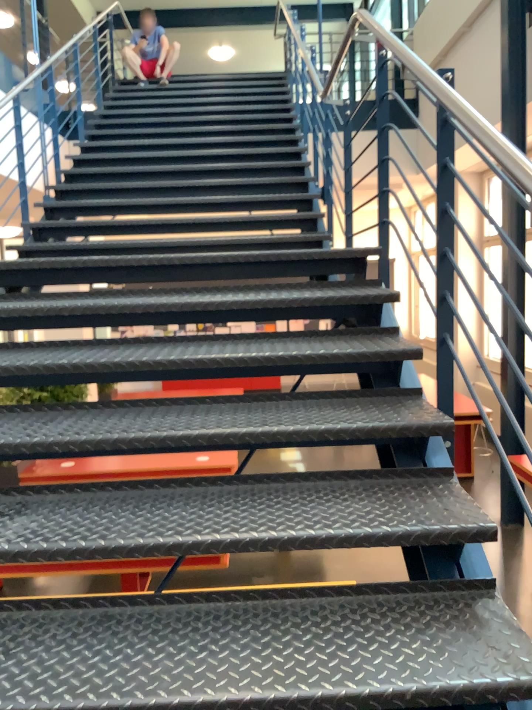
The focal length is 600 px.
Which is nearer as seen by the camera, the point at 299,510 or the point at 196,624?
the point at 196,624

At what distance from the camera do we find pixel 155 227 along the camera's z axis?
13.9 ft

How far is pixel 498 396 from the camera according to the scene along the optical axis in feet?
4.84

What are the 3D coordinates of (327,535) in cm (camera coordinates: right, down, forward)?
(14, 43, 138)

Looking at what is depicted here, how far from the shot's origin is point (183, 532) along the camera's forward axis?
1392 mm

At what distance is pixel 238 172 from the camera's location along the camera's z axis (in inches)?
193

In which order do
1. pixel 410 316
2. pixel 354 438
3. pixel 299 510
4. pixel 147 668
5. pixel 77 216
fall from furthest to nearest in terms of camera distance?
pixel 77 216
pixel 410 316
pixel 354 438
pixel 299 510
pixel 147 668

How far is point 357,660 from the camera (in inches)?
46.1

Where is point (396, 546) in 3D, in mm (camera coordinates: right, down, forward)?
(309, 468, 1400)

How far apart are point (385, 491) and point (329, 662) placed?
0.51 m

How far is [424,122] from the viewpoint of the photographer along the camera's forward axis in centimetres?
208

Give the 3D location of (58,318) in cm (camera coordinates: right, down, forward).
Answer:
(-79, -11, 227)

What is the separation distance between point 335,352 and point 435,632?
1.01 meters

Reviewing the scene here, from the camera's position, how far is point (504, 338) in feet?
4.59

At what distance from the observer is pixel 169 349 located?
82.4 inches

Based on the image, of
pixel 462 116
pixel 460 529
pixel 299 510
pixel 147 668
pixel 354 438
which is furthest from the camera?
pixel 354 438

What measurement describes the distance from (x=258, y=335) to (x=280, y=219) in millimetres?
2238

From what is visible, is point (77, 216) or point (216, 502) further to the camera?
point (77, 216)

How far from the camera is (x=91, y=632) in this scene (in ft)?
4.24

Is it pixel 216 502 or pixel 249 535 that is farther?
pixel 216 502

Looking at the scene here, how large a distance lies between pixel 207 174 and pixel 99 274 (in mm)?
2657

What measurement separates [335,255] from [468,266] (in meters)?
1.05

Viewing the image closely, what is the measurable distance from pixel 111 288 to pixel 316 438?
46.4 inches
